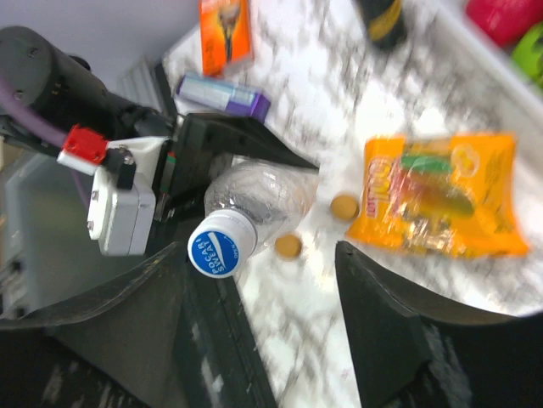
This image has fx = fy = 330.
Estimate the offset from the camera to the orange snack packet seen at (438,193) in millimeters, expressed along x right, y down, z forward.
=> (177, -13, 357)
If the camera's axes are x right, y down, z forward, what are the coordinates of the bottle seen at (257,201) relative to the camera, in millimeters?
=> (-10, -2, 195)
